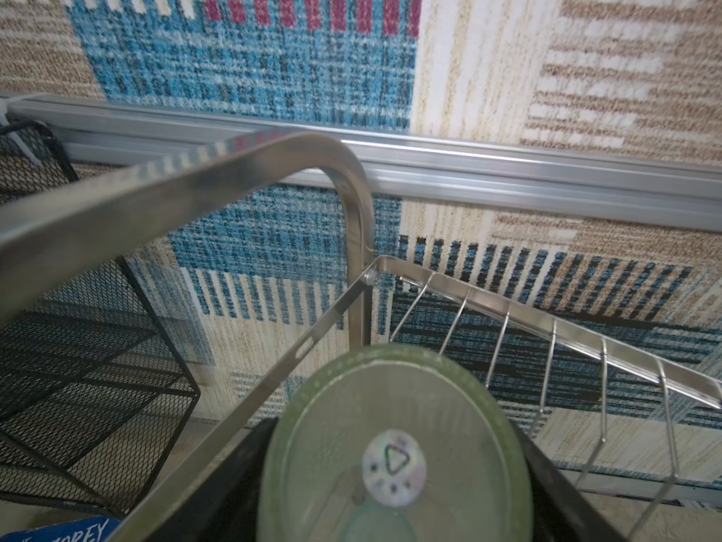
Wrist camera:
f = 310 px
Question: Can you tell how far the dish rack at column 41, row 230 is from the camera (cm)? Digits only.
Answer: 5.3

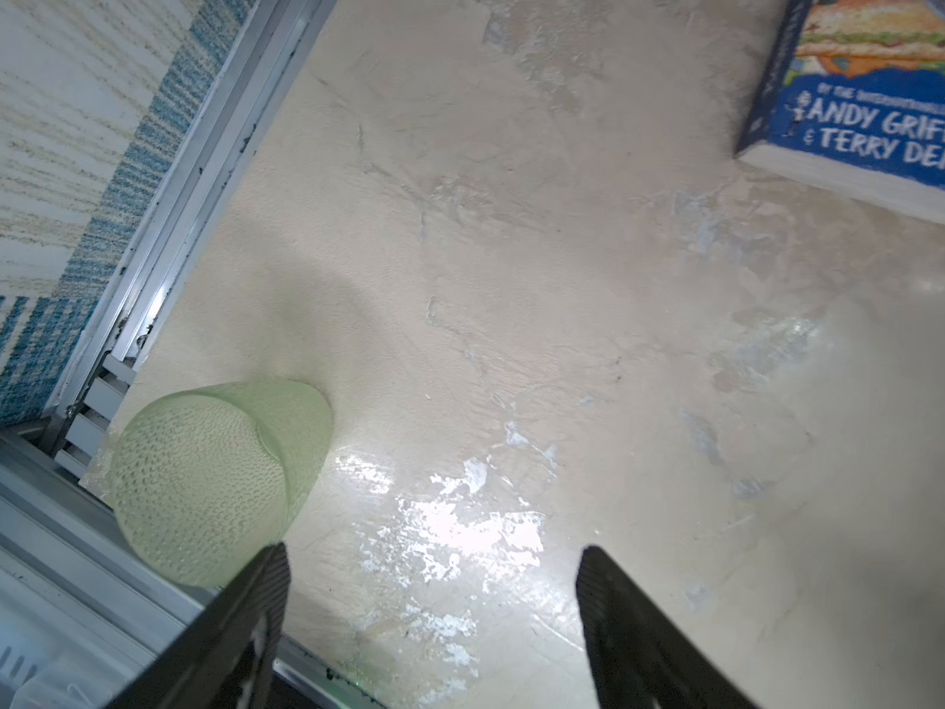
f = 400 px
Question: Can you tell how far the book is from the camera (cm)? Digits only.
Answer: 19.9

